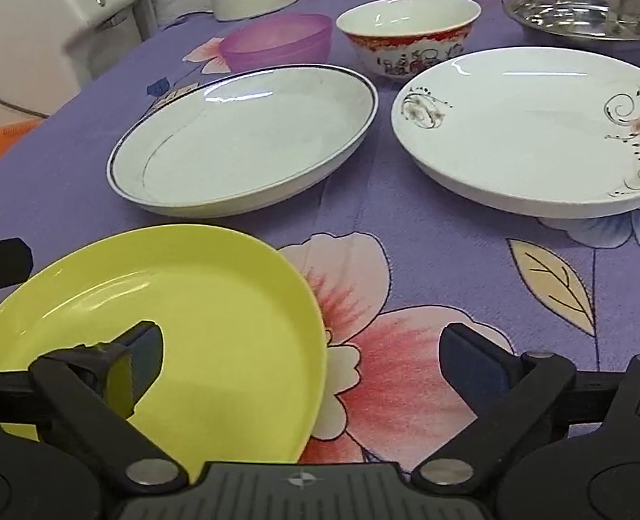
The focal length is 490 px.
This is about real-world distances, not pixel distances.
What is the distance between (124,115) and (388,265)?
32.7cm

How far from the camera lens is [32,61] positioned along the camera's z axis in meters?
0.64

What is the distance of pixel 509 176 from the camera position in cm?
24.7

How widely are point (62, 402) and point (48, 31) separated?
0.72 m

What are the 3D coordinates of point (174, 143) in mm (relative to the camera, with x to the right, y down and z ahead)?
(-102, -80, 333)

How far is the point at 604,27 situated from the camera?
0.33 metres

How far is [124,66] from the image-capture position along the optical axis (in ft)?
1.86

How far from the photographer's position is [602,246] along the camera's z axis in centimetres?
20.1

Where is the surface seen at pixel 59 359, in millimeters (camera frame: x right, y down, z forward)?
(-53, 22, 92)

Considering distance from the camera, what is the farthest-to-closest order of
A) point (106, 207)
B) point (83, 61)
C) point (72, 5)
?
point (83, 61) → point (72, 5) → point (106, 207)

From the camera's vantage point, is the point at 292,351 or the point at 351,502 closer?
the point at 351,502

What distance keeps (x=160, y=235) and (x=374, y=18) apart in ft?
0.87

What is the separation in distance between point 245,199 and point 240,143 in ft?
0.33

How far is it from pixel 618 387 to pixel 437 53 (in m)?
0.29

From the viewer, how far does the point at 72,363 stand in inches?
3.64

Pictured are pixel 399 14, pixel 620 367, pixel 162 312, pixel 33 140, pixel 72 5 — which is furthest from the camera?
pixel 72 5

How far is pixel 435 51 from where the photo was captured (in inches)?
12.42

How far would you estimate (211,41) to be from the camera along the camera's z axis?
55.4 cm

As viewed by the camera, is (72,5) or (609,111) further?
(72,5)

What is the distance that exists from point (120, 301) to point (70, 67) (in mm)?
579

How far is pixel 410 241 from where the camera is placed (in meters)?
0.23

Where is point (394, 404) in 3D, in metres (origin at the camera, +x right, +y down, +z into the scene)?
(0.026, 0.051, 0.170)

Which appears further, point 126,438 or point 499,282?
point 499,282
